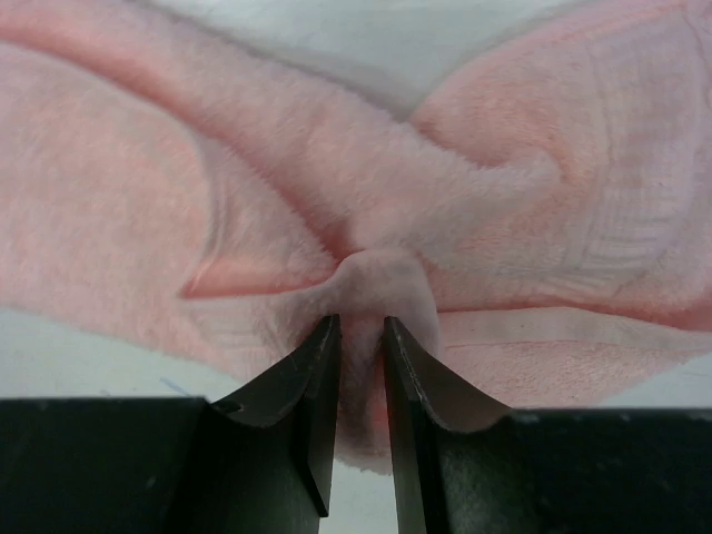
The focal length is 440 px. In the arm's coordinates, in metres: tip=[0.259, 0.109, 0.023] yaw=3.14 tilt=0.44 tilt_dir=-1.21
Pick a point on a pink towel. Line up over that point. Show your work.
Pink towel: at (206, 199)
Going straight down, the gripper lands at: (360, 326)
Error right in the image ≈ -0.053 m
Error up in the image ≈ 0.041 m
Image right, in the arm's axes = (cos(yaw), sin(yaw)) = (cos(3.14), sin(3.14)) = (-1.000, 0.002)
Image up, in the arm's axes = (-sin(yaw), cos(yaw)) = (-0.002, -1.000)
Move = error right × image right + error up × image up = -0.053 × (-1.000, 0.002) + 0.041 × (-0.002, -1.000) = (0.053, -0.041) m
Goal = tip + move = (0.259, 0.109) + (0.053, -0.041) = (0.312, 0.068) m
Length of the move = √(0.053² + (-0.041)²) = 0.067 m
Lined up to begin with (within 0.02 m)? 0.067 ≥ 0.02, so no
